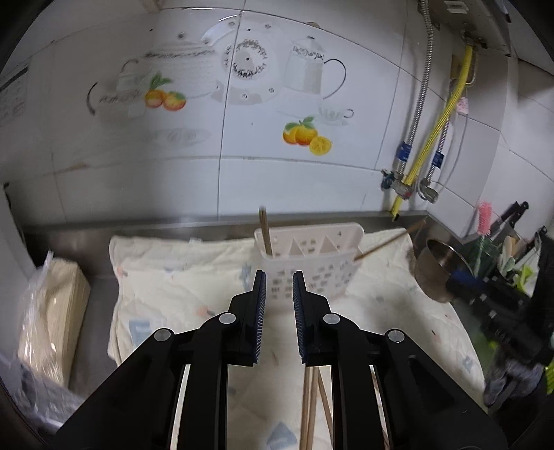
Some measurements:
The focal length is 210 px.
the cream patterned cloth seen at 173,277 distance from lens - 34.8 cm.
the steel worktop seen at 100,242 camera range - 28.8 cm.
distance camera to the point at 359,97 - 32.9 cm.
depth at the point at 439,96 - 36.7 cm.
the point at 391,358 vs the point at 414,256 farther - The point at 414,256.
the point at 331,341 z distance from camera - 6.4 cm.
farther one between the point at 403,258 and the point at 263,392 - The point at 403,258.
